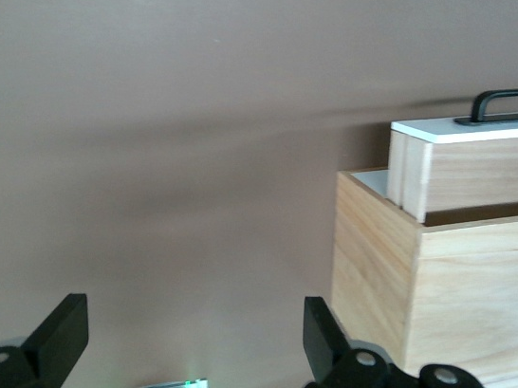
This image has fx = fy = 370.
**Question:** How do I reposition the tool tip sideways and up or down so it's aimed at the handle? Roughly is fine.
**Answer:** 12in to the right, then 4in up

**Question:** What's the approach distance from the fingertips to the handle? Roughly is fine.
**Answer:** approx. 10in

